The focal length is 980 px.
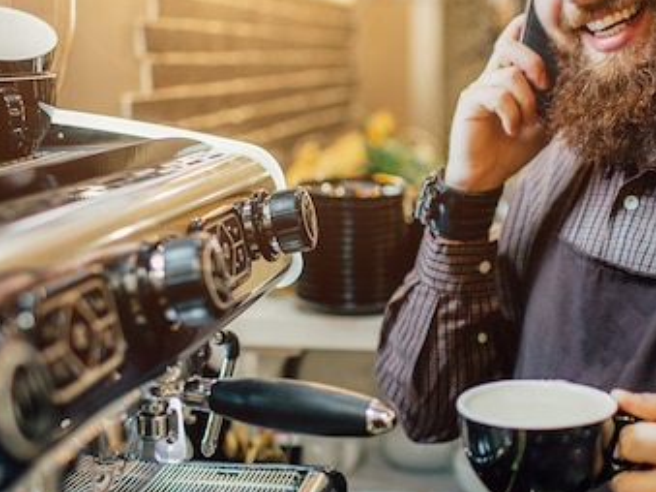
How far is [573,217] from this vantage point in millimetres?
1340

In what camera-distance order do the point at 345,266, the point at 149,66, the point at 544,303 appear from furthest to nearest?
the point at 149,66 > the point at 345,266 > the point at 544,303

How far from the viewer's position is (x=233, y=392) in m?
0.89

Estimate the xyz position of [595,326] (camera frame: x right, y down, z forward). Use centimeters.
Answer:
(34, 10, 122)

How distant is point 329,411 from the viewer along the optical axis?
2.79 feet

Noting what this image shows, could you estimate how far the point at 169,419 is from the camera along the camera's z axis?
0.92 metres

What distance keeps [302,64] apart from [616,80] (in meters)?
3.44

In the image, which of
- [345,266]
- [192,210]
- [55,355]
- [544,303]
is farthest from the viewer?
[345,266]

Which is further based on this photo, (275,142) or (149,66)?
(275,142)

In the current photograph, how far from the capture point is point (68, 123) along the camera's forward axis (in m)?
1.10

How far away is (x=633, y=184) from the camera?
4.12ft

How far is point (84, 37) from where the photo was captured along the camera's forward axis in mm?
2039

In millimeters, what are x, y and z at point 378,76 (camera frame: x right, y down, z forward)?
(343, -1148, 6660)

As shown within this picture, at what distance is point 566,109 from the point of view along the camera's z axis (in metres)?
1.29

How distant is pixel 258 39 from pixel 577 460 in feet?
10.1

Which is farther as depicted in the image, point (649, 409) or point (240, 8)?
point (240, 8)

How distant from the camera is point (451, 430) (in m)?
1.40

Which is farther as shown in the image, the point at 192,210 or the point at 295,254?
the point at 295,254

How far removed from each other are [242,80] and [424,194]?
2154 mm

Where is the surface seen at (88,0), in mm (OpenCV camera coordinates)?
(-497, -510, 2091)

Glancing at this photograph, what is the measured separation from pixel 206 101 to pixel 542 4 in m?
1.82

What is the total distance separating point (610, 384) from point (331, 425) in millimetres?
483

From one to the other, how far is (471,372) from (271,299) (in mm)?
658
